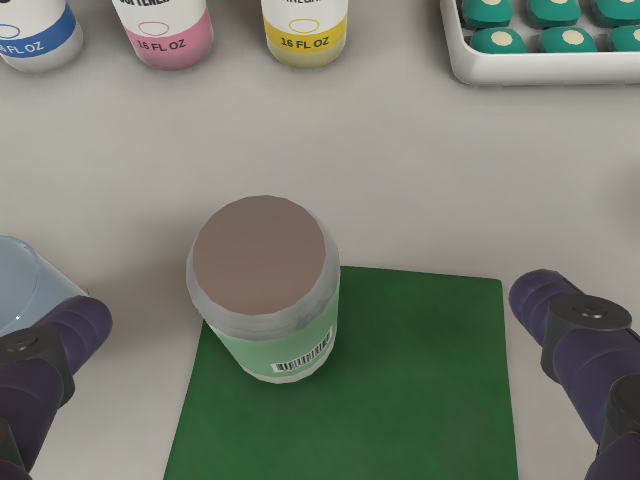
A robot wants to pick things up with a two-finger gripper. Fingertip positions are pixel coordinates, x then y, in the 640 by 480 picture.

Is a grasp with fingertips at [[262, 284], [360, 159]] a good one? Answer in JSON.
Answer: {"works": false, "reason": "finger_hits_object"}

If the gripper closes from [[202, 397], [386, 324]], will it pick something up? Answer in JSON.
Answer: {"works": false, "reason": "slips"}

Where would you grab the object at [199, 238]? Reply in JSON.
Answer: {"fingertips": [[174, 317], [359, 261]]}

